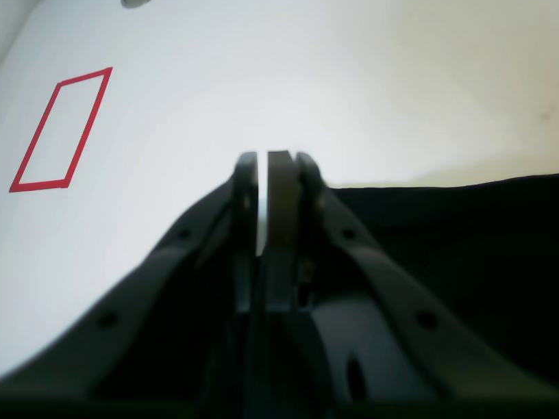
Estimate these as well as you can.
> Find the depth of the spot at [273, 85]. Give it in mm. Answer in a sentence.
The distance between the camera and the spot at [273, 85] comes out to 336 mm.
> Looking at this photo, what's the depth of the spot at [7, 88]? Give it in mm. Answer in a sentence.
The distance between the lens and the spot at [7, 88] is 525 mm.
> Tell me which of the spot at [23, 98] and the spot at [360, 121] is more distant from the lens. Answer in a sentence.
Comparing the spot at [23, 98] with the spot at [360, 121], the object at greater depth is the spot at [23, 98].
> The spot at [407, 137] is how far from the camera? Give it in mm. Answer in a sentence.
The spot at [407, 137] has a depth from the camera of 262 mm.
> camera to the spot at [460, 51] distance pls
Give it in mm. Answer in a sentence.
Seen from the camera, the spot at [460, 51] lies at a depth of 279 mm.
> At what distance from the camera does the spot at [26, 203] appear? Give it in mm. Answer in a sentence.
Seen from the camera, the spot at [26, 203] lies at a depth of 395 mm.
